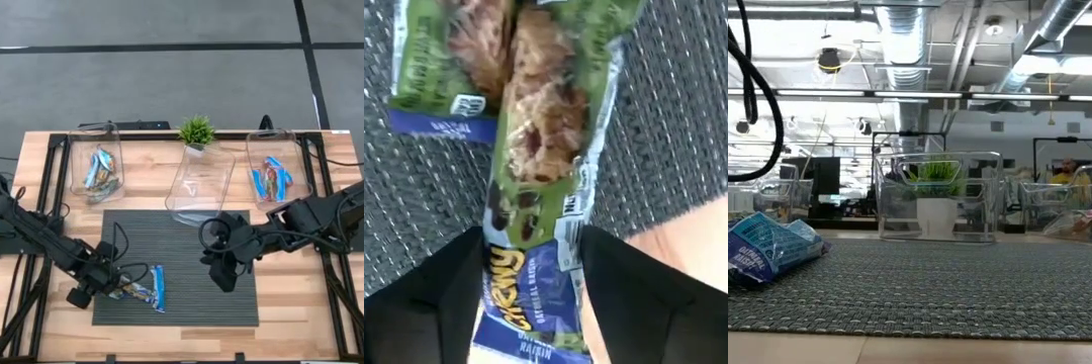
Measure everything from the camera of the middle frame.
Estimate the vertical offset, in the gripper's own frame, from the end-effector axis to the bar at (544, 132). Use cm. Around 3.8 cm up, I think.
